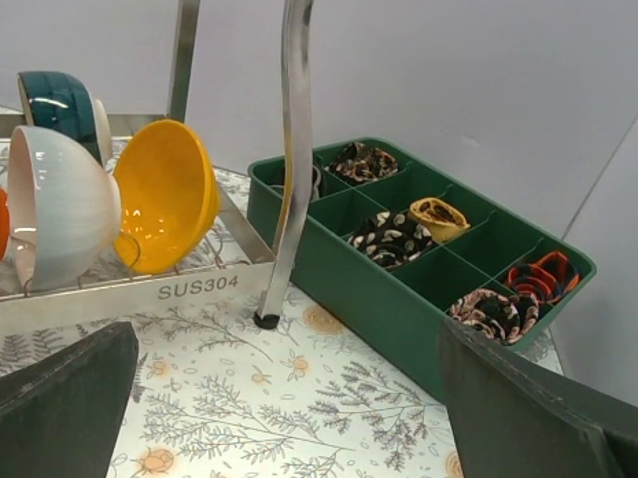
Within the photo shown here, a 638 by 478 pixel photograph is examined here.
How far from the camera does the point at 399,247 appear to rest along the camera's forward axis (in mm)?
536

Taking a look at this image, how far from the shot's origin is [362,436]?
0.41 m

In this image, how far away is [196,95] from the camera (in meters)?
0.70

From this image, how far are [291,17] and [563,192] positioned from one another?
479mm

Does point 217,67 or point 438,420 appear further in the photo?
point 217,67

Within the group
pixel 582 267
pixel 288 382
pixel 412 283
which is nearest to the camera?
pixel 288 382

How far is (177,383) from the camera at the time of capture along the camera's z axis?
1.324 ft

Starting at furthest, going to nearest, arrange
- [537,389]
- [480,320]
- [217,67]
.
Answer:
[217,67] → [480,320] → [537,389]

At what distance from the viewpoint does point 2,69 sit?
2.303 ft

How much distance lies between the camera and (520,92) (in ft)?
2.16

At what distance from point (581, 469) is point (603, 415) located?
1.0 cm

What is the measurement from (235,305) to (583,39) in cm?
47.9

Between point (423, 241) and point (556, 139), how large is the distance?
0.26 metres

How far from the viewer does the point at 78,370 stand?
10.6 cm

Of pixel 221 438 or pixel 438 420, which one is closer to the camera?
pixel 221 438

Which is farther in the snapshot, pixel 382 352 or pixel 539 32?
pixel 539 32

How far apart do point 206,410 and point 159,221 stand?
0.16 metres

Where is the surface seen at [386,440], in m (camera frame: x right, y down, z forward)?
(0.052, 0.156, 0.413)

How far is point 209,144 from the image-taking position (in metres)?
0.73

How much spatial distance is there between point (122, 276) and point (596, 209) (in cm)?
55.2

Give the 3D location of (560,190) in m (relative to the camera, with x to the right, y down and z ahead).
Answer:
(0.307, -0.061, 0.705)

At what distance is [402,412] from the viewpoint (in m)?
0.44

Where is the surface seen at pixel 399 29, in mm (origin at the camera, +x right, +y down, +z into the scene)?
(94, -245, 647)
